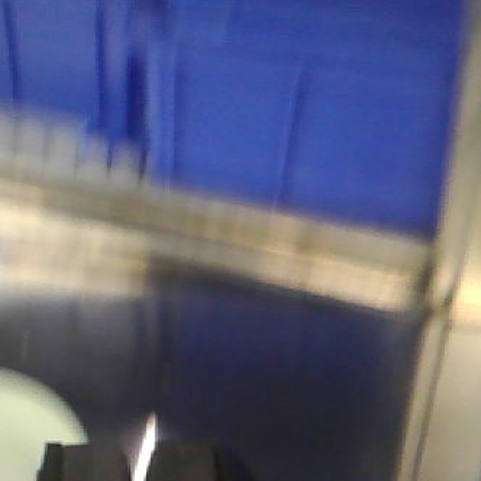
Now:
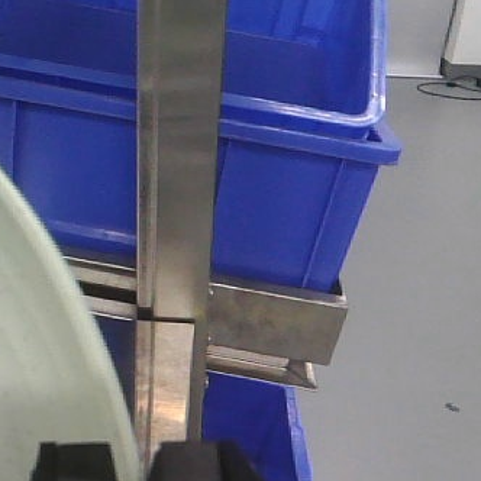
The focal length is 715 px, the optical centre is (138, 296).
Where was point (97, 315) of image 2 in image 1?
[382, 304]
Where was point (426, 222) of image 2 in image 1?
out of view
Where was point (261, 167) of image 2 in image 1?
out of view
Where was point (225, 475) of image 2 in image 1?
on the gripper
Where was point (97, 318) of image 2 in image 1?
[382, 307]
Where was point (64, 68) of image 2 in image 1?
[365, 17]
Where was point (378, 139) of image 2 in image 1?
out of view
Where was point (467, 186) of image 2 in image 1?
out of view
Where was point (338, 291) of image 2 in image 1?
out of view
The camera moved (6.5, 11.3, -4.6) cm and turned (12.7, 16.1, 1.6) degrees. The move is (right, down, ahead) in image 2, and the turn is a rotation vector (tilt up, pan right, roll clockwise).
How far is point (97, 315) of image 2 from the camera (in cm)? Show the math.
Match in image 1: (382, 304)
Lens distortion: small
Without the rotation = (382, 304) rotated by (-12.7, -16.1, -1.6) degrees = (177, 458)
Disparity in y = 458 − 315 = 143 px
Pixels from centre = 458 − 296 = 162 px
Depth = (focal length × move down − pixels from centre × move ahead) / disparity = (715 × 11.3 − 162 × (-4.6)) / 143 = (8079.5 − (-745.2)) / 143 = 8824.7 / 143 = 61.7 cm
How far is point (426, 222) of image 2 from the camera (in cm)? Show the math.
Match in image 1: out of view, so can't triangulate
Depth ≈ 246.8 cm
